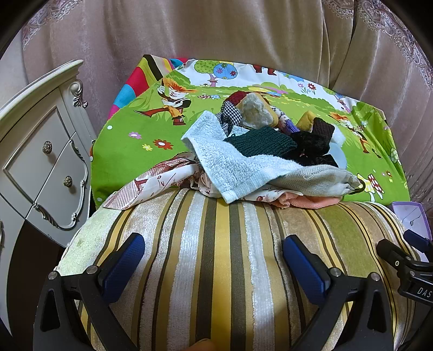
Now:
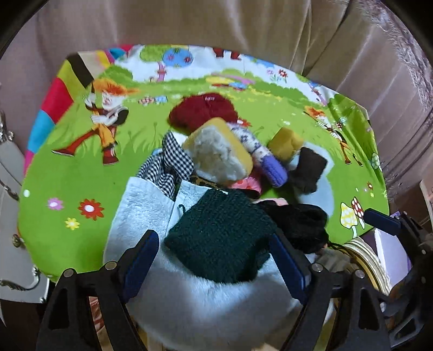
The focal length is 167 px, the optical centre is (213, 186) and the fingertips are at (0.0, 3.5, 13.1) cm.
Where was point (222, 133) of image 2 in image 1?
[259, 97]
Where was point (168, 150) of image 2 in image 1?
[226, 108]
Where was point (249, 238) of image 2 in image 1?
[274, 142]
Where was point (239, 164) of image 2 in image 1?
[269, 113]
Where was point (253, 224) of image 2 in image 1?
[277, 137]
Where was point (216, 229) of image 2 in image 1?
[254, 138]
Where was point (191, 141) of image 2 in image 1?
[240, 104]
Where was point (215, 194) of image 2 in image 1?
[254, 130]
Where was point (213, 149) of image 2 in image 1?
[253, 104]
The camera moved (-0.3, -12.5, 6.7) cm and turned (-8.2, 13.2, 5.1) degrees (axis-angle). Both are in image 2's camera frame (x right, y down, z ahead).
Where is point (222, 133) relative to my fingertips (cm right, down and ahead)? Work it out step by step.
Match in image 1: (259, 97)
Lens distortion: too large to triangulate
Depth: about 14.3 cm
Right of the camera: about 0.8 cm
Down from the camera: about -4.7 cm
Offset = (right, down, depth) - fingertips = (0.8, -4.7, 14.3) - (0.0, 3.5, 13.1) = (0.8, -8.2, 1.2) cm
Between the fingers? no
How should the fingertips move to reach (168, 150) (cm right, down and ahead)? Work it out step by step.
Match in image 1: (226, 108)
Lens distortion: too large to triangulate
Depth: about 15.8 cm
Right of the camera: about -4.4 cm
Down from the camera: about -3.6 cm
Offset = (right, down, depth) - fingertips = (-4.4, -3.6, 15.8) - (0.0, 3.5, 13.1) = (-4.4, -7.1, 2.7) cm
Between the fingers? no
